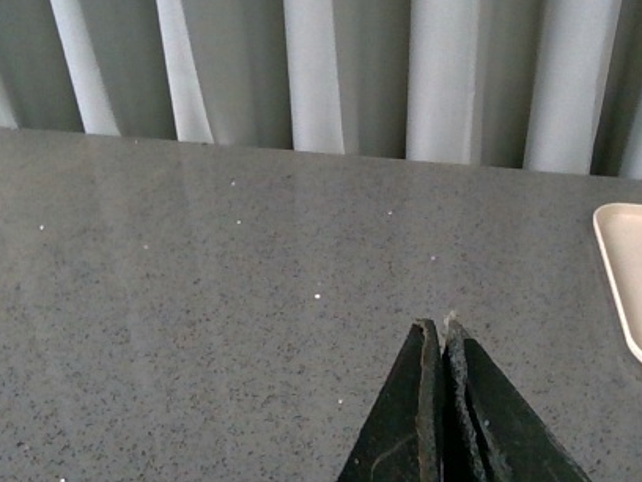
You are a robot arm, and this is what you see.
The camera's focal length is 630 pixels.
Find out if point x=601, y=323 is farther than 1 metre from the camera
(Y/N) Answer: N.
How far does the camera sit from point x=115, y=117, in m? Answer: 0.734 metres.
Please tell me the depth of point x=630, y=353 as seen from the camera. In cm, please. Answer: 42.6 centimetres.
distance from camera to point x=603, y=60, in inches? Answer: 22.5 inches.
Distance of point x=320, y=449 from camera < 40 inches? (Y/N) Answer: Y.
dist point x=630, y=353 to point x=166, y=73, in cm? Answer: 55.5 centimetres.
